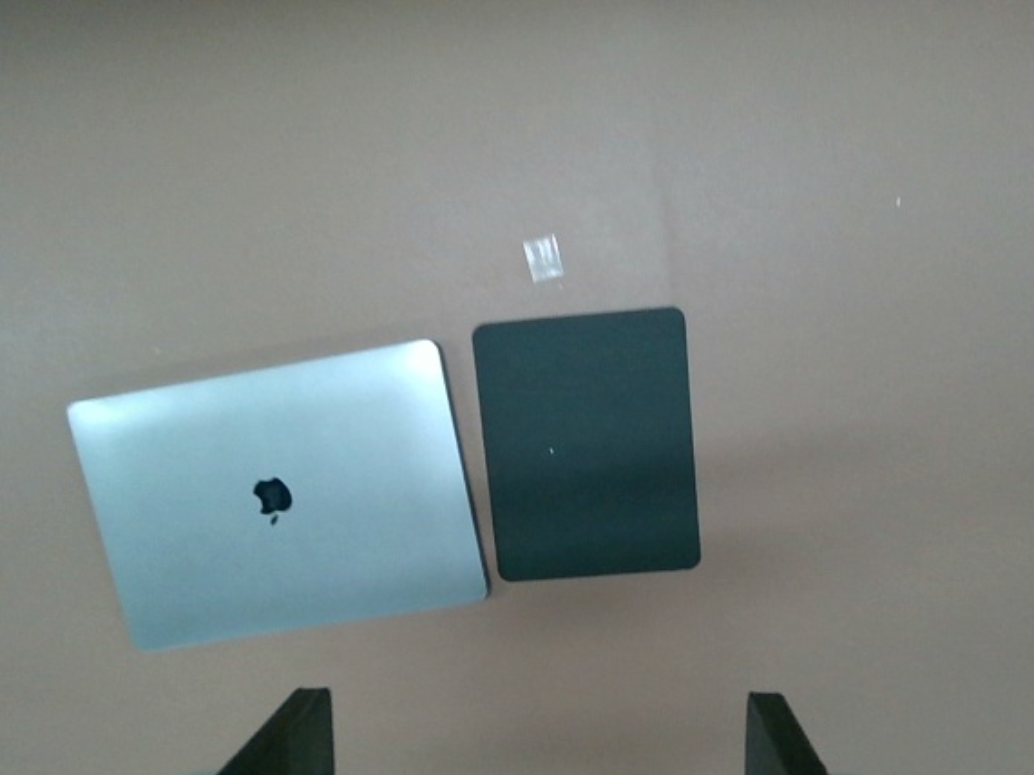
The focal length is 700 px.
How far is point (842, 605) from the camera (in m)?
0.563
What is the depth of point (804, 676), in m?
0.573
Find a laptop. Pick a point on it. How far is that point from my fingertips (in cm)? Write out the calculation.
Where the fingertips would meet: at (541, 707), depth ≈ 16.4 cm
Laptop: at (287, 497), depth ≈ 55.4 cm
Ahead = object depth − fingertip depth = 55.4 − 16.4 = 39.0 cm
Right of the fingertips ≈ -22.6 cm
Down from the fingertips ≈ -1.9 cm
Distance = √(ahead² + right² + down²) = √(39.0² + (-22.6)² + (-1.9)²) = 45.1 cm
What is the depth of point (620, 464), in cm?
55.0
